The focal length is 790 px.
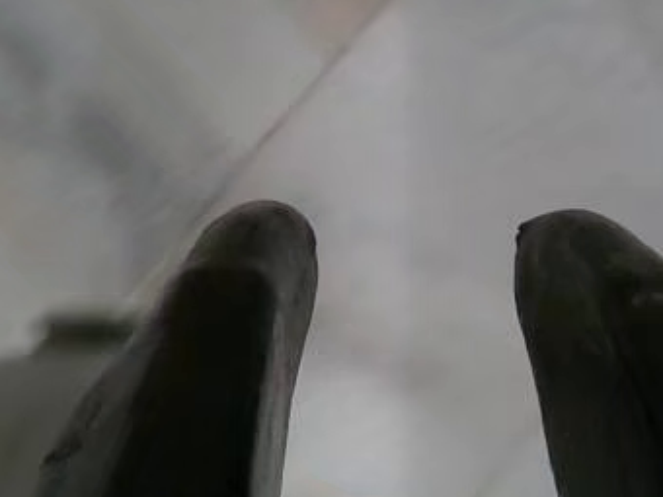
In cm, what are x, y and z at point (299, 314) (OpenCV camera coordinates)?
(-0.4, 0.7, 8.9)

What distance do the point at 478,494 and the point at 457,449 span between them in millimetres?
41

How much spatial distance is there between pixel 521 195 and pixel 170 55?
30.2 centimetres

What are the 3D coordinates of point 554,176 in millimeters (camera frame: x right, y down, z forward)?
(180, -59, 630)

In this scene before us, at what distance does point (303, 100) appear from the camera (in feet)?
2.04

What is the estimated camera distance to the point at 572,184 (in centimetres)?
63.1

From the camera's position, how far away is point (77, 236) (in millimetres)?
625

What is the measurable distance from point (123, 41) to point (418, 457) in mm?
408

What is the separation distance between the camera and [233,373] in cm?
6.4

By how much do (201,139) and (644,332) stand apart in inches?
22.72

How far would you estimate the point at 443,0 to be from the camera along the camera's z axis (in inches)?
24.28

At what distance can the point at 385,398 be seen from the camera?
64.3 cm

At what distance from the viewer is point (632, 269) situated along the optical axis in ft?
0.25

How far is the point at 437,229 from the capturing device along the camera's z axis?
632 millimetres

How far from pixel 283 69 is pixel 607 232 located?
0.55m

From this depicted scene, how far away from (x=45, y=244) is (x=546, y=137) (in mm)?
408

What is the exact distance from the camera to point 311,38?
616 millimetres

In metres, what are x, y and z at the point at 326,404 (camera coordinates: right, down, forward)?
(-0.005, 0.124, 0.643)
